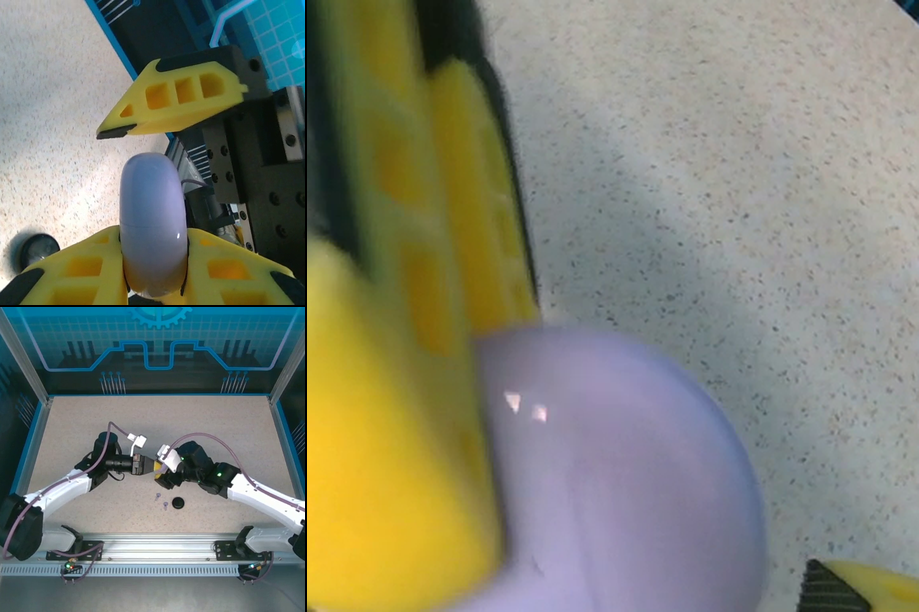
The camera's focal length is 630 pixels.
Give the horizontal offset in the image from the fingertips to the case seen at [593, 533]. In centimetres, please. 0.3 cm right.
